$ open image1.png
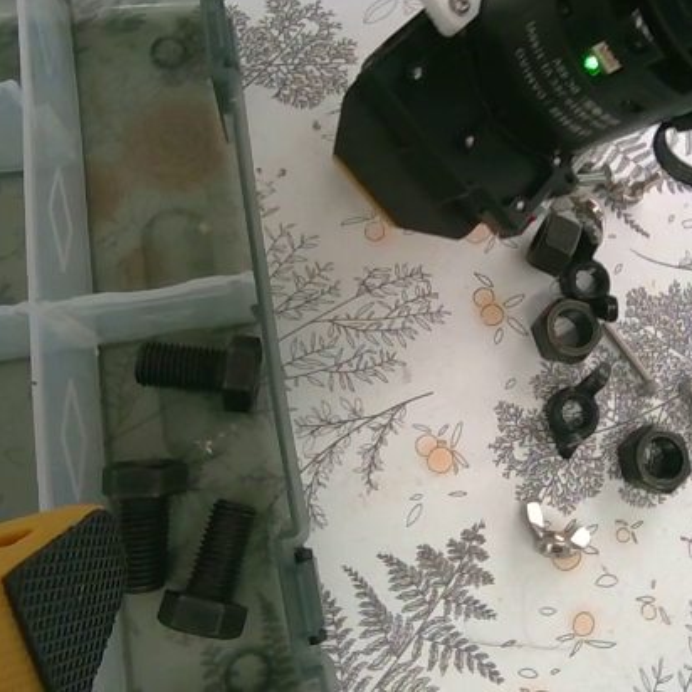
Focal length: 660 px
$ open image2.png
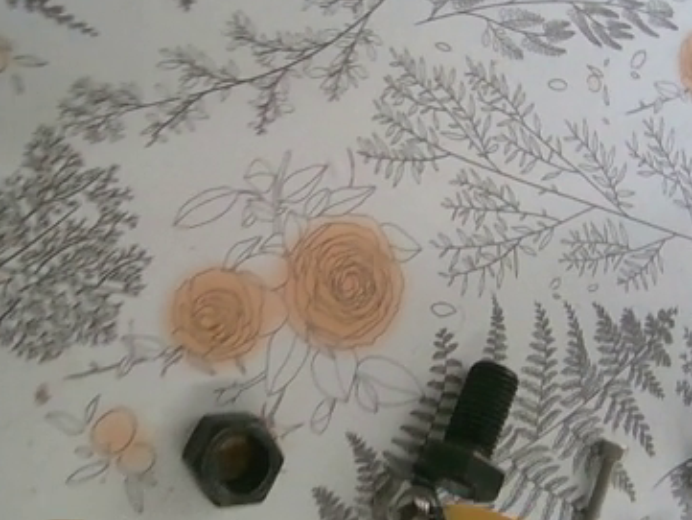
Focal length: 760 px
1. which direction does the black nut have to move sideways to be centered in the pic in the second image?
right
